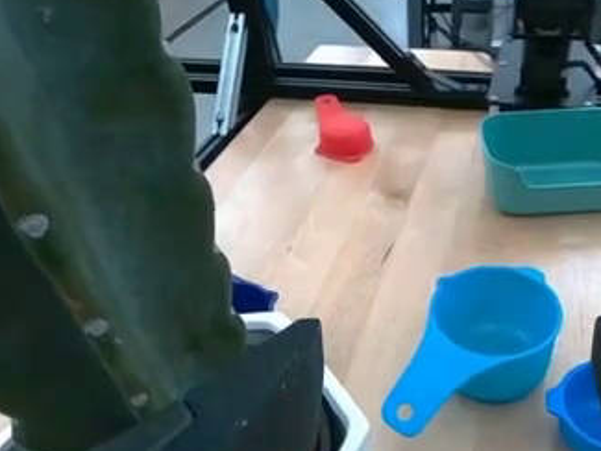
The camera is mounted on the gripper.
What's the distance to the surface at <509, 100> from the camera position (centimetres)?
67 centimetres.
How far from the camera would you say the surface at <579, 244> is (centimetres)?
49 centimetres.
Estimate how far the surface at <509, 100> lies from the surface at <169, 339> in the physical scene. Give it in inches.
23 inches.
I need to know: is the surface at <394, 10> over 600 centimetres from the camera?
Nope.
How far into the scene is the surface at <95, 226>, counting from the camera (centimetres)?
14 centimetres.
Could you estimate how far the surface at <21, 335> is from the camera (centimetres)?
15 centimetres.
